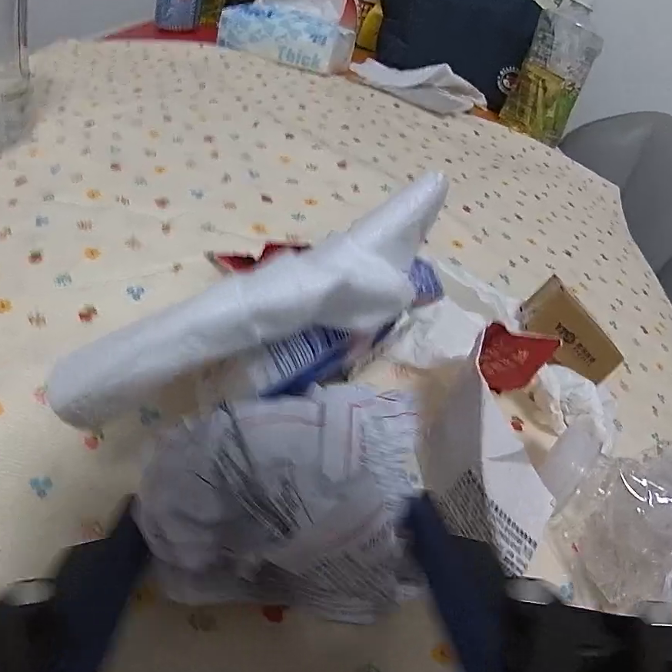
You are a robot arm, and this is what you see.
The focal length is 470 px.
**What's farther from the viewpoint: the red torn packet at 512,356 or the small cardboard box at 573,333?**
Looks like the small cardboard box.

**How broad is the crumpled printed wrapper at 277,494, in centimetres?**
Best guess: 6.1 centimetres.

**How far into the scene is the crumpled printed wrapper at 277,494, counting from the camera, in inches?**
3.8 inches, roughly.

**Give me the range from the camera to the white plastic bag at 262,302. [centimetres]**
The depth is 8.5 centimetres.

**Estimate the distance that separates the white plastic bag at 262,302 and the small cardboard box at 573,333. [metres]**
Straight line: 0.161 metres.

